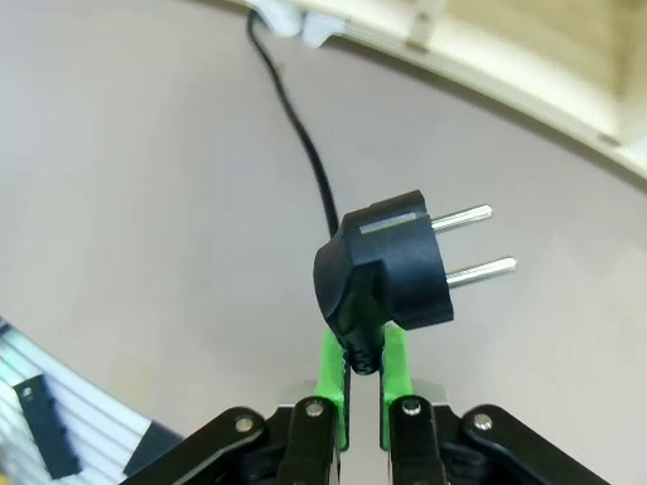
The range from the camera to the spot at <87, 430> is 54 centimetres.
From the viewpoint of this photo, the spot at <144, 456> is 52 centimetres away.
Measured from the camera, the chunky black plug @ <386, 267> is 12 centimetres away.
Relative to the camera, the spot at <300, 292> sits at a depth of 40 centimetres.
Looking through the camera, the spot at <587, 197> is about 39 centimetres away.
The spot at <62, 88> sits 44 centimetres from the camera.
A straight line from the chunky black plug @ <386, 267> to the spot at <587, 197> would be 37 centimetres long.
The camera is separated from the spot at <227, 68> by 43 centimetres.
